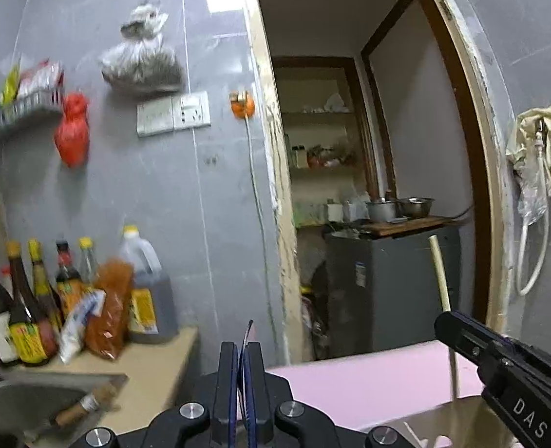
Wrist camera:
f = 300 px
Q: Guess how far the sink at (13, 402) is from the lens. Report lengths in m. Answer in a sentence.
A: In camera coordinates, the sink at (13, 402) has a depth of 0.321 m.
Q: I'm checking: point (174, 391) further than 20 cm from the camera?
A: yes
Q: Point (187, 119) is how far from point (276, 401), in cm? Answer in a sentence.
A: From point (276, 401) to point (187, 119) it is 67.1 cm.
